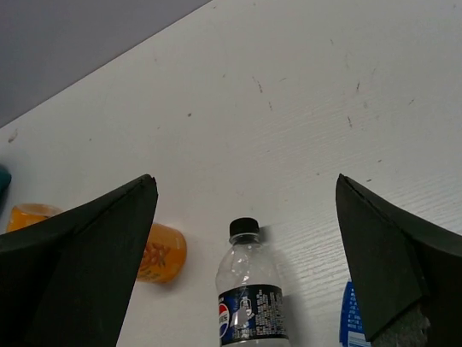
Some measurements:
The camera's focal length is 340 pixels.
Operator: What's the depth to the orange bottle seen at x=166, y=252? No need to be exact.
Robot: Somewhere near 35 cm.
Operator: Is the gripper to the left of the orange bottle seen at x=166, y=252 in the image?
Robot: nope
Operator: Find: distance between gripper tips and the blue label seen at x=248, y=308. No need to be exact.
Robot: That's about 16 cm.
